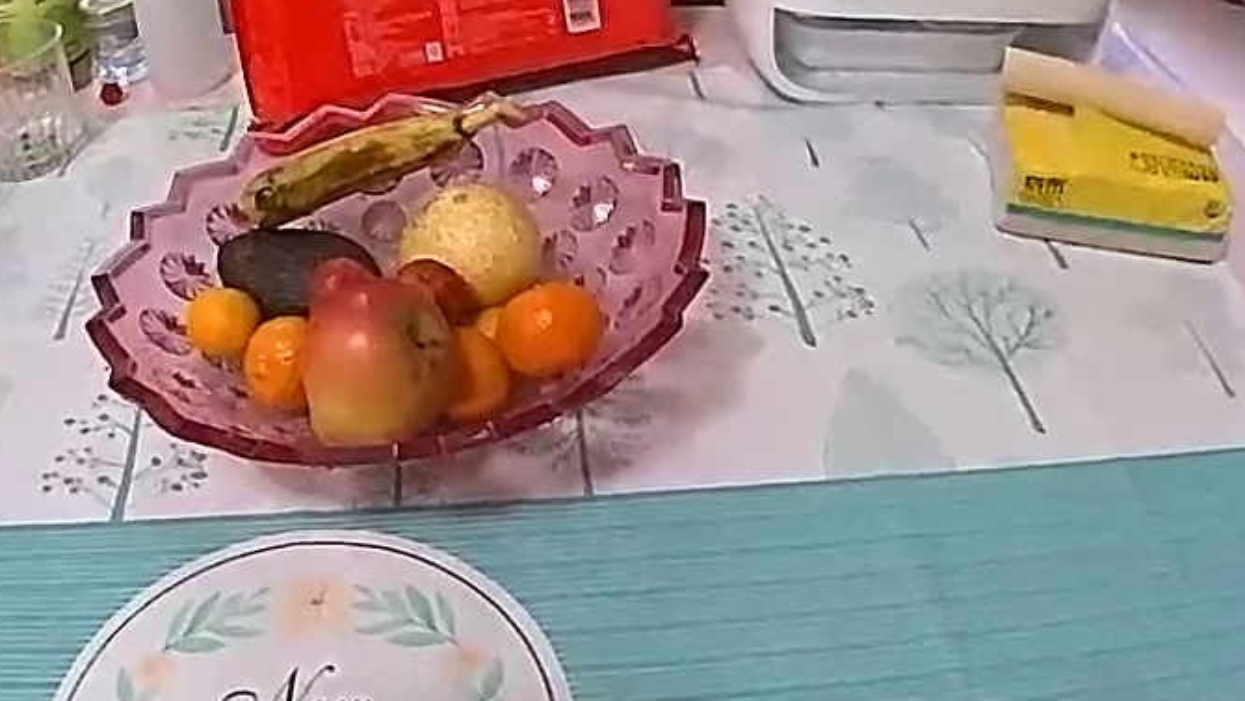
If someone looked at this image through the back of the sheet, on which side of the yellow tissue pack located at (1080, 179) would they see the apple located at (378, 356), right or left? right
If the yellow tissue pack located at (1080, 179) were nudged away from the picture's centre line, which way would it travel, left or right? right
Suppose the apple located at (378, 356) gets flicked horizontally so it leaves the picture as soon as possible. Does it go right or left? left
